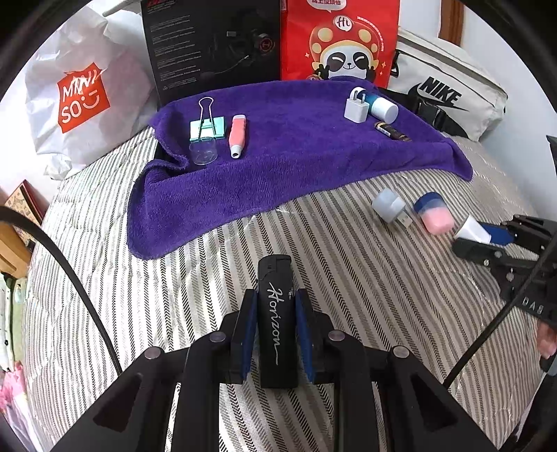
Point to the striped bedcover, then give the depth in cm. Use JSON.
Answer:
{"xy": [174, 296], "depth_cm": 12.8}

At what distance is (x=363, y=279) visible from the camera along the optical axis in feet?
0.434

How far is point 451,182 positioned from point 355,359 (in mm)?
255

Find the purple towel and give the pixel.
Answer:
[296,146]

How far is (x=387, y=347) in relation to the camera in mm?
106

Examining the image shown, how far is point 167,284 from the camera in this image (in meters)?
0.133

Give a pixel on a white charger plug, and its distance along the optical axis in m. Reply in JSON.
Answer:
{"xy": [356, 109], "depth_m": 0.230}

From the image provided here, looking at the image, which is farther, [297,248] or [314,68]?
[314,68]

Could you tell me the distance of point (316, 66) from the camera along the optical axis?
26.5 cm

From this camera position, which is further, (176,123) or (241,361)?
(176,123)

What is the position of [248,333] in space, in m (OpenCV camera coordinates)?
(-0.011, 0.039, 0.084)

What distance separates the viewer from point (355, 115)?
9.28 inches

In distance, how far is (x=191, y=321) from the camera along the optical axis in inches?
4.69

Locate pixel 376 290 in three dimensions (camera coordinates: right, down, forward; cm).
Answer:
(6.8, 3.2, 12.7)

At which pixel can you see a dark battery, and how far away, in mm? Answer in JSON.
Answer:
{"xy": [392, 132], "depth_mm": 220}

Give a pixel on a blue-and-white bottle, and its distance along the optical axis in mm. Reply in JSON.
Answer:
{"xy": [382, 107], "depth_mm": 230}

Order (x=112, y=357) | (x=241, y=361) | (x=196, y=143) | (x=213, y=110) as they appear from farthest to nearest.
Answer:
(x=213, y=110) > (x=196, y=143) > (x=112, y=357) > (x=241, y=361)

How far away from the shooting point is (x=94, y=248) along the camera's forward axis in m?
0.150

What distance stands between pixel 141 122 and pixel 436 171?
43.4 cm

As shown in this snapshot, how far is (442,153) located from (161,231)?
29.8 centimetres

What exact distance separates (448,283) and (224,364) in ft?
0.545

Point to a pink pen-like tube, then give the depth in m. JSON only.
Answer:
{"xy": [237, 136], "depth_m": 0.199}

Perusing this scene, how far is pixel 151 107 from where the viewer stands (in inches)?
10.24
